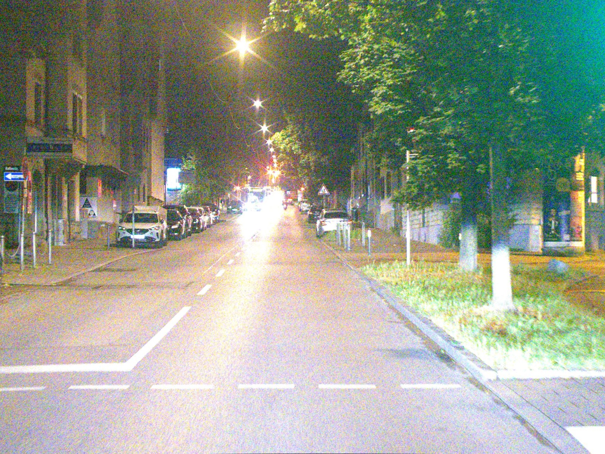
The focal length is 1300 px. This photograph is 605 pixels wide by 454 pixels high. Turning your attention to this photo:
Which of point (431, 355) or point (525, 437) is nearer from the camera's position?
point (525, 437)

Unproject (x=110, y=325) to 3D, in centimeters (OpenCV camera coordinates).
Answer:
(-253, 129, 1709)

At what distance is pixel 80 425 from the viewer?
9144 millimetres

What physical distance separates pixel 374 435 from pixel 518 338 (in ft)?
18.9

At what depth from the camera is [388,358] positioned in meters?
13.1

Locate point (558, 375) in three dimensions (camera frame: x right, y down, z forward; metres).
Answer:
(2.14, 1.23, 10.82)

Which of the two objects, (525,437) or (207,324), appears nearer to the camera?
(525,437)

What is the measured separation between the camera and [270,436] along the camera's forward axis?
28.5 ft

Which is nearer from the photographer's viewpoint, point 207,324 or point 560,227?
point 207,324

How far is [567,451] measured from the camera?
797 cm

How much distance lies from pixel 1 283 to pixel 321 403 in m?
13.2

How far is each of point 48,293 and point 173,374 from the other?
12.5 m

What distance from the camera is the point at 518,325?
15.3m

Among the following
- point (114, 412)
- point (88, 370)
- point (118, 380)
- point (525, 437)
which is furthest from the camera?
point (88, 370)

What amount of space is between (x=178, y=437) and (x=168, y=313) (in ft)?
34.2

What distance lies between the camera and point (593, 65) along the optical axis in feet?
54.7

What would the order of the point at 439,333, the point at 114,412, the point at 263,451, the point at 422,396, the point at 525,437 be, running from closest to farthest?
the point at 263,451 → the point at 525,437 → the point at 114,412 → the point at 422,396 → the point at 439,333

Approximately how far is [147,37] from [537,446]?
2779 inches

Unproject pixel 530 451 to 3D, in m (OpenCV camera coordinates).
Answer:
(1.42, 1.39, 8.06)

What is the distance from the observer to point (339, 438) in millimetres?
8673

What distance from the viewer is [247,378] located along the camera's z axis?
1155 centimetres

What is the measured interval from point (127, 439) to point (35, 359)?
16.2 ft

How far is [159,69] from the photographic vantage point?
79.6m
